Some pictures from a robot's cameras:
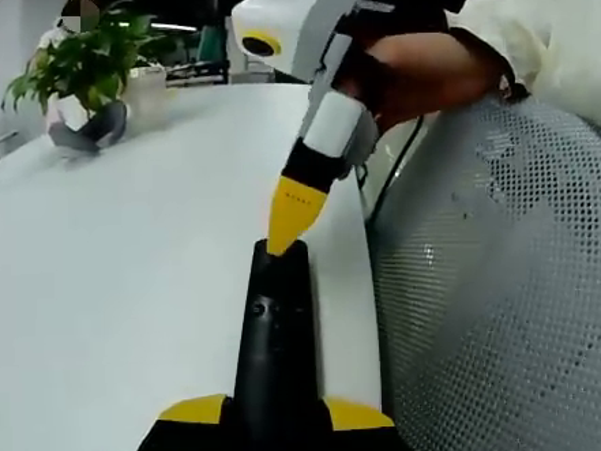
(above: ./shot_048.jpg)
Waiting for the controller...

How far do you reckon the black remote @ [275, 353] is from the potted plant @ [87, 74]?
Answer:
629 mm
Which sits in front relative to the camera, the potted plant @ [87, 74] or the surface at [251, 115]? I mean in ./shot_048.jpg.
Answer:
The potted plant @ [87, 74]
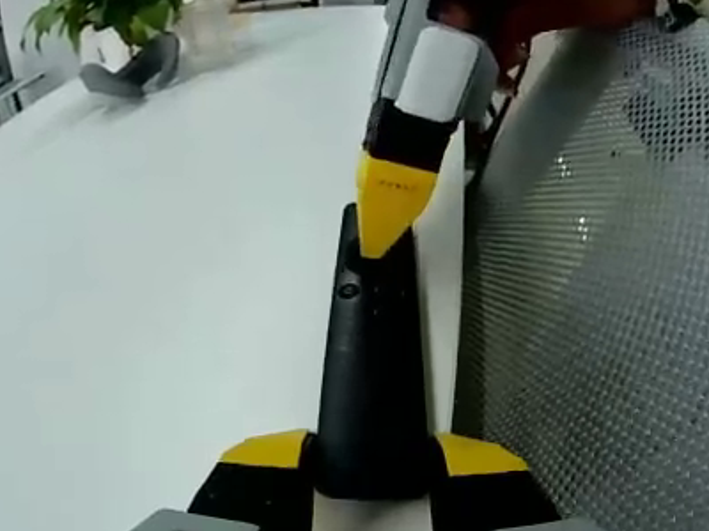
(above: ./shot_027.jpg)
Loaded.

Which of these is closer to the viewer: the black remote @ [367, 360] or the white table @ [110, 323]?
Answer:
The black remote
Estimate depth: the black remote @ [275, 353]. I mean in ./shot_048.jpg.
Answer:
115 mm
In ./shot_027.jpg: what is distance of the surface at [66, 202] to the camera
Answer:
261 mm
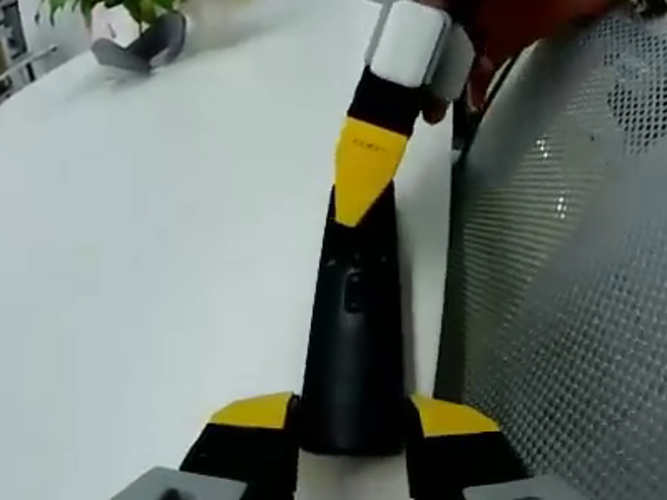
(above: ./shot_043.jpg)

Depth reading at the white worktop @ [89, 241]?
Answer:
198 mm
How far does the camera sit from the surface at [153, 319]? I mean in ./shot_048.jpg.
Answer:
151 mm
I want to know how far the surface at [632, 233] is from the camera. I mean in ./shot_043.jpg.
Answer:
91 mm
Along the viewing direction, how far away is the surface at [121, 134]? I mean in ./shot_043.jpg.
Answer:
305 mm
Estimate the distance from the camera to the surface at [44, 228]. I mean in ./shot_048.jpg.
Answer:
226 mm
